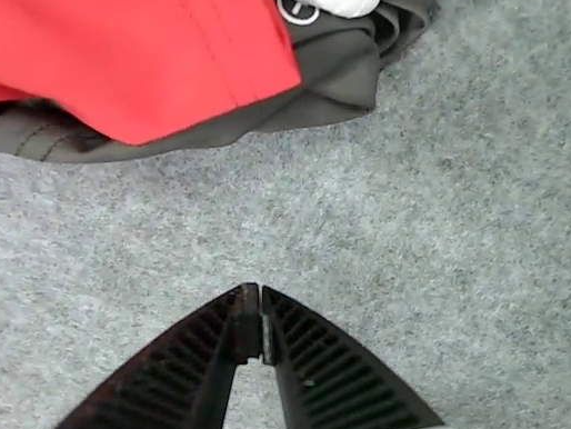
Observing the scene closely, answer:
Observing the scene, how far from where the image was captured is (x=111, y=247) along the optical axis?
0.718ft

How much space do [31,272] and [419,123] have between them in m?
0.18

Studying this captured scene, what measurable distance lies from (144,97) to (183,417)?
0.259 feet

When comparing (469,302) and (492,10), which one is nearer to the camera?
(492,10)

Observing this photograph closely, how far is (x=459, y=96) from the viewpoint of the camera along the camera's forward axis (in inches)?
7.64

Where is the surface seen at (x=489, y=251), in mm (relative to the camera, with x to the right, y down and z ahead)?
(89, 16, 223)

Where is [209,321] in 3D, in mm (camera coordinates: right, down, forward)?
(-18, 25, 119)

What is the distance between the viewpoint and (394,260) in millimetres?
224

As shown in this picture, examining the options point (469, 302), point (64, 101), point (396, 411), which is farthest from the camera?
point (469, 302)

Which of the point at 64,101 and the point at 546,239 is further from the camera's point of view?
the point at 546,239

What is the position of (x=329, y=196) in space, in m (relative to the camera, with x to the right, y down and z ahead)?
(0.018, -0.008, 0.210)

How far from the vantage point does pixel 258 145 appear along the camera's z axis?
0.20 m

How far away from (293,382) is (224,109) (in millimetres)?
70

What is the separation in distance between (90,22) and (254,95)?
1.62 inches

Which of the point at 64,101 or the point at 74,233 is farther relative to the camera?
the point at 74,233

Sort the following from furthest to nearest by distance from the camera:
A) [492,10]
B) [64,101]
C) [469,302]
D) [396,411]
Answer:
[469,302], [492,10], [64,101], [396,411]

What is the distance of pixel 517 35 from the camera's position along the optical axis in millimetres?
185

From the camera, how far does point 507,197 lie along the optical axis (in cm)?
21.2

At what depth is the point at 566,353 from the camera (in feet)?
0.81

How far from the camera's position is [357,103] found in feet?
0.53

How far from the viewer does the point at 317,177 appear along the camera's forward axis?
206mm

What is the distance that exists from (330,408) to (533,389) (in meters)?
0.21

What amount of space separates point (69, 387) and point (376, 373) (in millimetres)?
207
